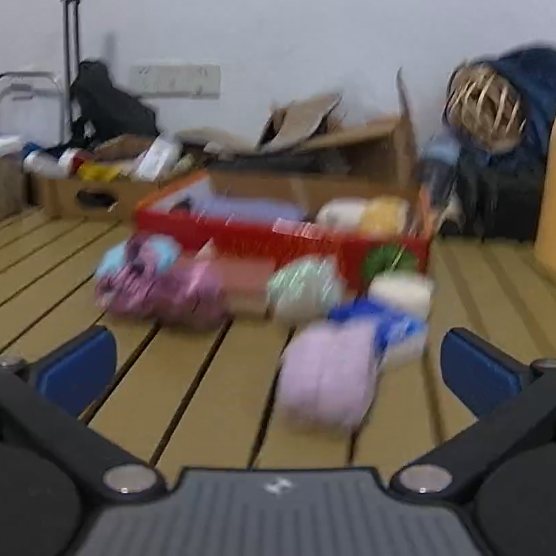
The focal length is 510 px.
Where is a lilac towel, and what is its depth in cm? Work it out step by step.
Position in the image: (329, 364)
Edge pixels: (281, 364), (376, 377)
Size in pixels = √((376 - 281)² + (377 - 364)²) = 96 px
Actual size ≈ 6.4 cm
Depth = focal length · actual size / size in pixels = 510 · 6.4 / 96 = 34.0 cm
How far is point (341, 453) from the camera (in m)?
0.288
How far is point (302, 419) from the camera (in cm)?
30.9
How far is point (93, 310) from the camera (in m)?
0.459
